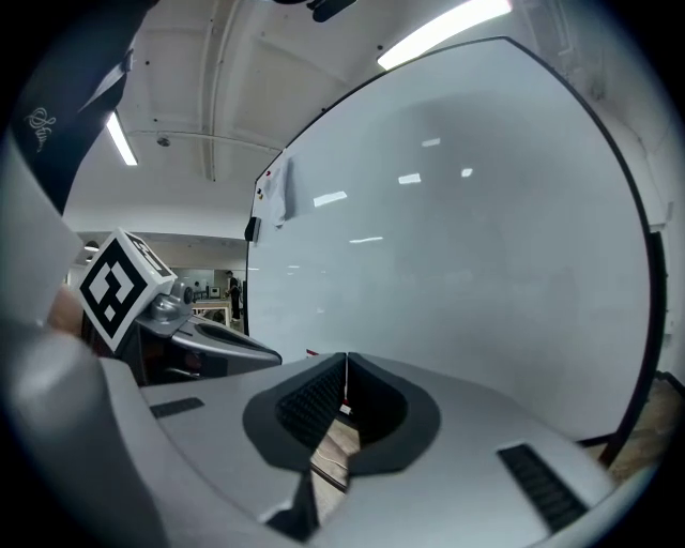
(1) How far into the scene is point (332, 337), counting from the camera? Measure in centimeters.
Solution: Somewhere near 35.2 centimeters.
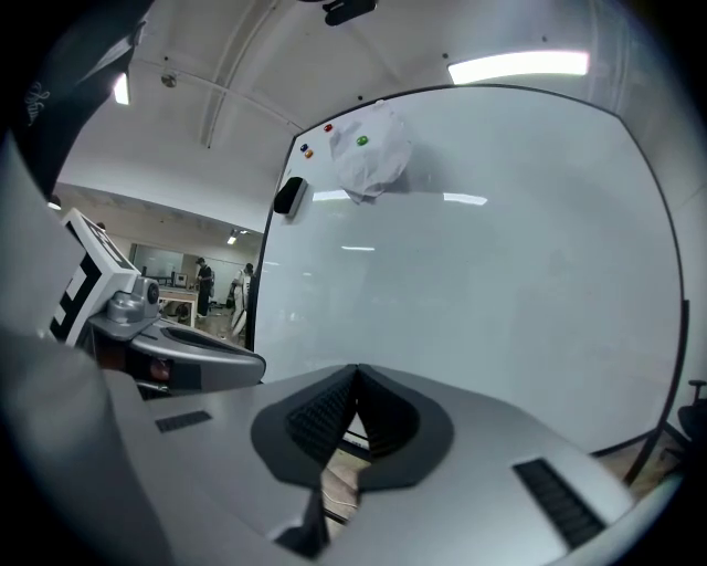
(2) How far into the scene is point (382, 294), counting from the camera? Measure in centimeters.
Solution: Somewhere near 29.9 centimeters.
